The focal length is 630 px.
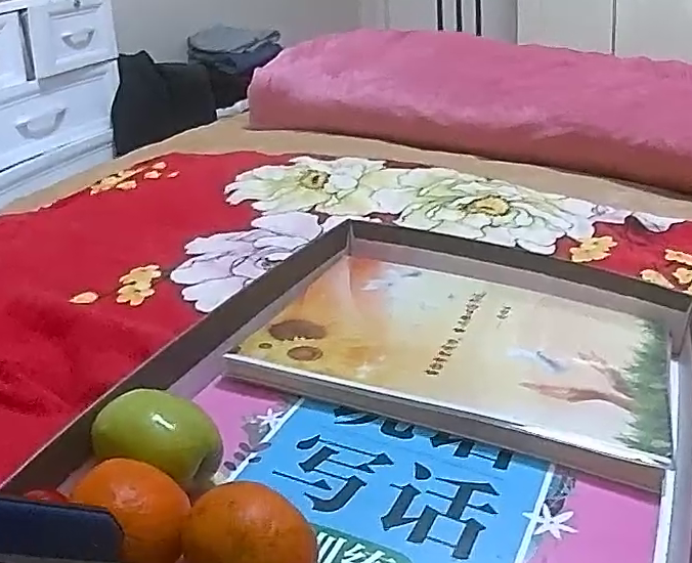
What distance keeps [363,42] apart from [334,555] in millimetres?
838

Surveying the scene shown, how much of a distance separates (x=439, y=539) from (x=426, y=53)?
0.773 m

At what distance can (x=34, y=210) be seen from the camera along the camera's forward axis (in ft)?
1.971

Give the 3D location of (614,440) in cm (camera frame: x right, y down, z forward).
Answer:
(10.8, 5.8, 22.9)

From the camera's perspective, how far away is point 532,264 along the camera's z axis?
14.49 inches

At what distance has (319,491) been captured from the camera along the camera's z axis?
22.3 cm

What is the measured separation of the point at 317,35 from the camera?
3020mm

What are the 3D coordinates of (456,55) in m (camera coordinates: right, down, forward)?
(0.149, -0.324, 0.835)

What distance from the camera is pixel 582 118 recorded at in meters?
0.673

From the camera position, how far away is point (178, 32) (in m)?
2.238

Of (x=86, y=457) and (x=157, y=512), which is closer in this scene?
(x=157, y=512)

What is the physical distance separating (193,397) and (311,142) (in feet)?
1.801

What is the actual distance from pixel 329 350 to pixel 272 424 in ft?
0.165

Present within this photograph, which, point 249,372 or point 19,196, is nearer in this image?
point 249,372

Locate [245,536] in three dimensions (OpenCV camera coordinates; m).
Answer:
(-0.028, 0.069, 0.160)

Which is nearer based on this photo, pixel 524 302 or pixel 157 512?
pixel 157 512

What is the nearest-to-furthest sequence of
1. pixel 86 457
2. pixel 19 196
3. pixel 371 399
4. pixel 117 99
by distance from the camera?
pixel 86 457, pixel 371 399, pixel 19 196, pixel 117 99

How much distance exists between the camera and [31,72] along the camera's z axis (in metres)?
1.336

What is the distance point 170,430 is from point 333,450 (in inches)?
2.71

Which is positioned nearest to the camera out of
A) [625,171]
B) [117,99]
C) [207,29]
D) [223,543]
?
[223,543]

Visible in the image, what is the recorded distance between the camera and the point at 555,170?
0.684 meters

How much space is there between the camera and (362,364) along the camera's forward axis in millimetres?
283

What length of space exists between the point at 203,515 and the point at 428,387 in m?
0.127
